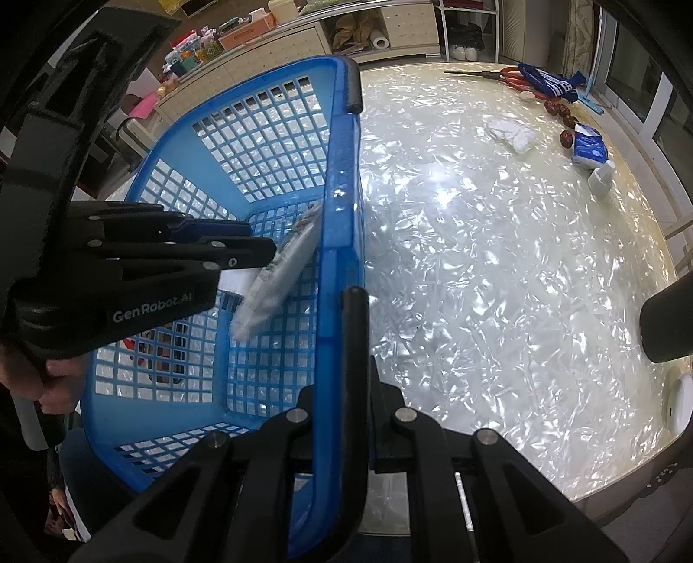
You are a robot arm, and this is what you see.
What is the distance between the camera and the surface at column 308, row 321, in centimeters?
approximately 21.6 centimeters
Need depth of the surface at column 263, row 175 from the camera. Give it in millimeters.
approximately 232 millimeters
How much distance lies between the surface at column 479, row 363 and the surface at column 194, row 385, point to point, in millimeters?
approximately 234 millimeters
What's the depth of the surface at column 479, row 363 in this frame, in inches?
approximately 6.9 inches
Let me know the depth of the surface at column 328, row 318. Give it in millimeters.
approximately 73 millimeters
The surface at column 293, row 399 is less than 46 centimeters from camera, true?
yep
